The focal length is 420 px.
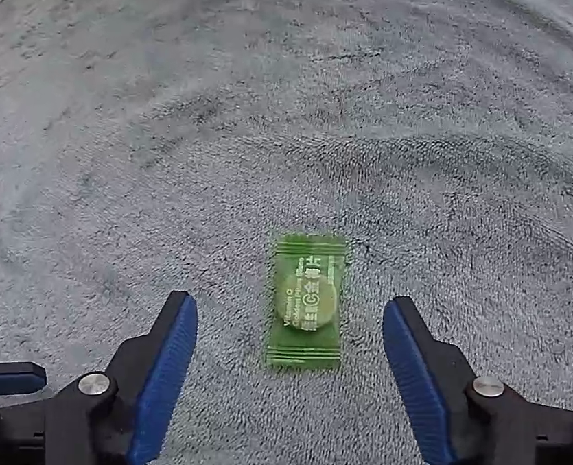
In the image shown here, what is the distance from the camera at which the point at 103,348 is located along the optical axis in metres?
0.15

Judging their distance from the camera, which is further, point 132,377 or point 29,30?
point 29,30

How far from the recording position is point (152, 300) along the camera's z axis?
158 mm

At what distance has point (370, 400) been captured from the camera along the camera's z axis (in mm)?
132

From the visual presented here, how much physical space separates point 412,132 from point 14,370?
0.19 metres

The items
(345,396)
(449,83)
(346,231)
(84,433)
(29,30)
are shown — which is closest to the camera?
(84,433)

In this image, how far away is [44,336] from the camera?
15.7 cm

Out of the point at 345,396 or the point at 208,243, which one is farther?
the point at 208,243

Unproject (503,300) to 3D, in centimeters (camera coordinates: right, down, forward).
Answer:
(7.8, 2.6, 13.8)

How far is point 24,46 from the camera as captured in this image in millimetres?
254

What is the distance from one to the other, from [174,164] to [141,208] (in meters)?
0.03

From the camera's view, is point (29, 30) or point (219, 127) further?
point (29, 30)

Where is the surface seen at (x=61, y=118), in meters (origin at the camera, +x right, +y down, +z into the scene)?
(-0.128, -0.063, 0.210)

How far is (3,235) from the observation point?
0.18 m

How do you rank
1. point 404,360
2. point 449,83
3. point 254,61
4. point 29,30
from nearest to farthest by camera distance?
point 404,360
point 449,83
point 254,61
point 29,30

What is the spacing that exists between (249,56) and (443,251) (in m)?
0.14

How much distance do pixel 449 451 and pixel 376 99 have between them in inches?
6.06

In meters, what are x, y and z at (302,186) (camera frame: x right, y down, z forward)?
(0.006, -0.019, 0.169)

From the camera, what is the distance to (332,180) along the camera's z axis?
16.8cm

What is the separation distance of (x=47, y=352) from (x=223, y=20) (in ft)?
0.65

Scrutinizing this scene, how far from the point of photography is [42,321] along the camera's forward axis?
0.16 m

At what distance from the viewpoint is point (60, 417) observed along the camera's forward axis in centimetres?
6.7
